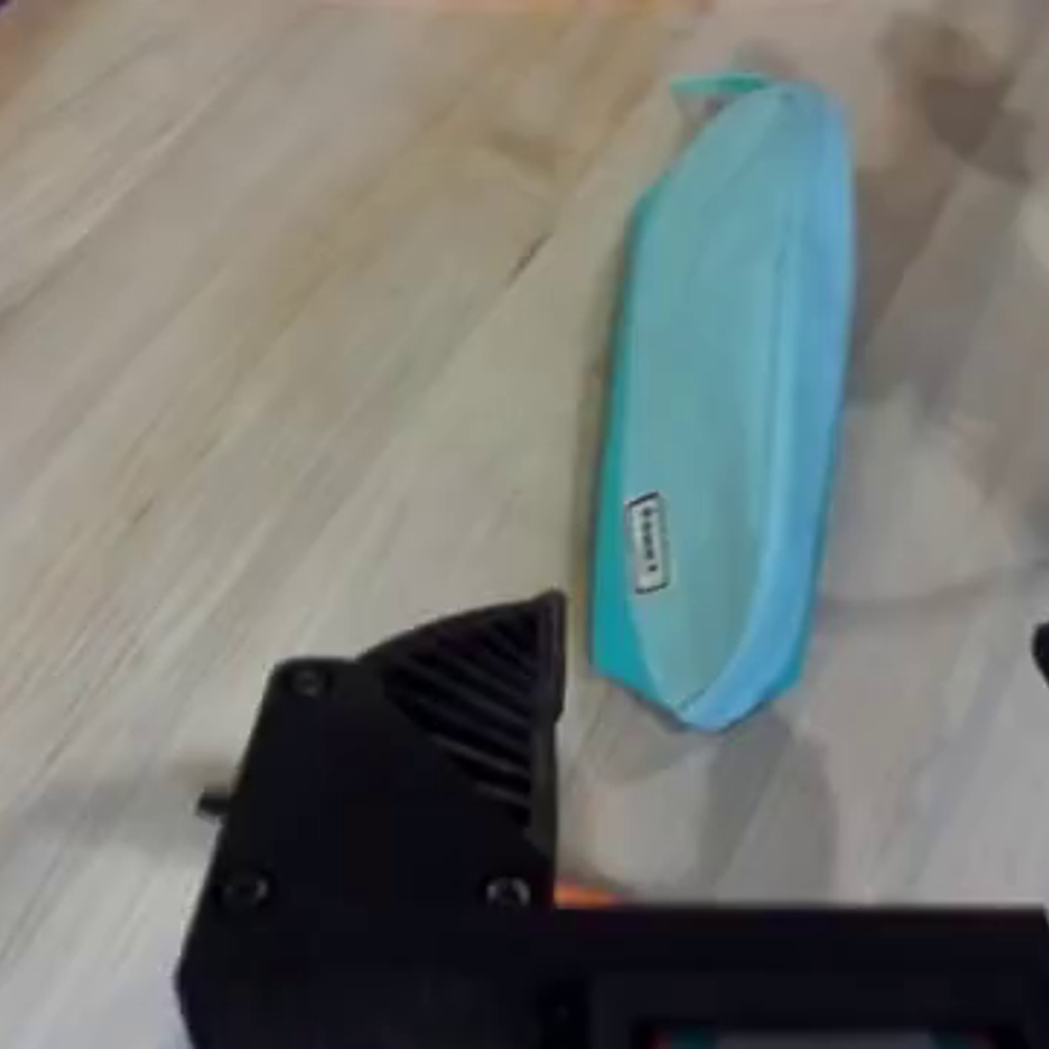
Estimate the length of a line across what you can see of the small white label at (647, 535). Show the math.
Real size: about 3.2 cm
Endpoints: (643, 497), (653, 590)
Apparent size = sqrt((653 - 643)^2 + (590 - 497)^2) = 94 px
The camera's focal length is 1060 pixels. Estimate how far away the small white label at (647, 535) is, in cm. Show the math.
Distance = focal length * real size / apparent size = 1060 * 3.2 / 94 = 36.1 cm
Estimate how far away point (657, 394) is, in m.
0.363
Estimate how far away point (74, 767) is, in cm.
33.5
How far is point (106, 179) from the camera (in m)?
0.393
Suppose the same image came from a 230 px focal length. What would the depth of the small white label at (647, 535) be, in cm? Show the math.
Distance = focal length * real size / apparent size = 230 * 3.2 / 94 = 7.8 cm
